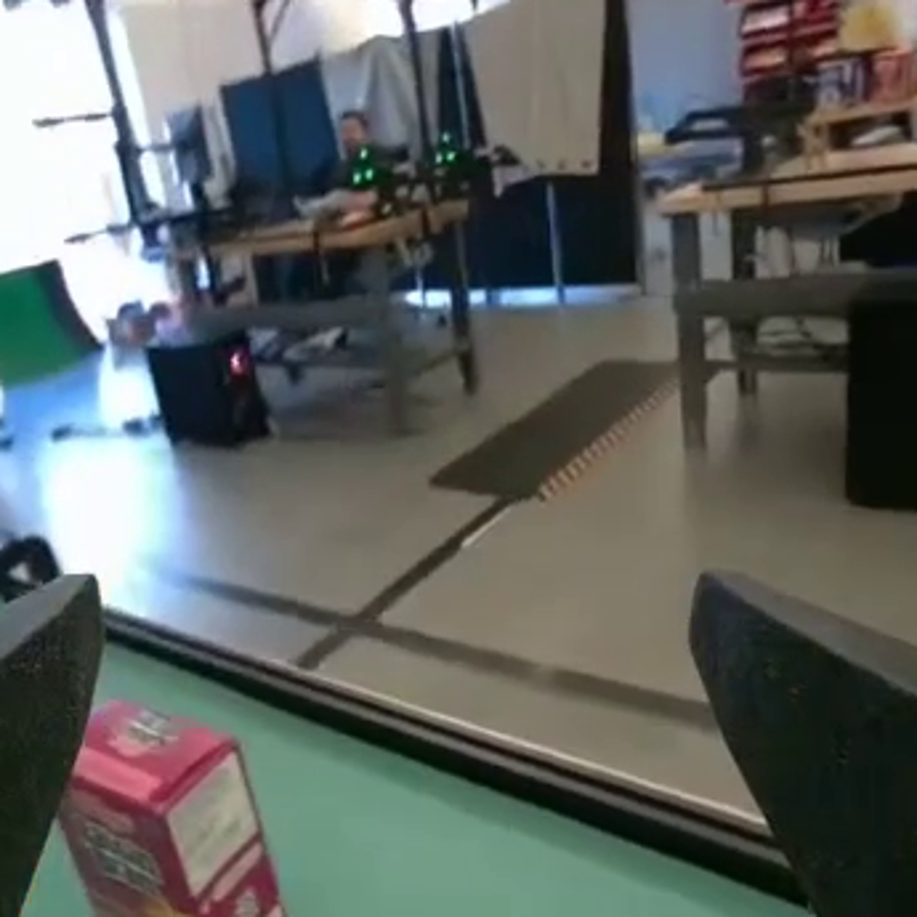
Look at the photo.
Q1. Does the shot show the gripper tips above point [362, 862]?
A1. Yes.

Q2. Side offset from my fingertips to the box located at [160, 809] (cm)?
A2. Left 7.1 centimetres.

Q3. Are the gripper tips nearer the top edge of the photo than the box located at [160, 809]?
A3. Yes.

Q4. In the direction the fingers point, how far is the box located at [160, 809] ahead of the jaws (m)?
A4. Approximately 0.145 metres.

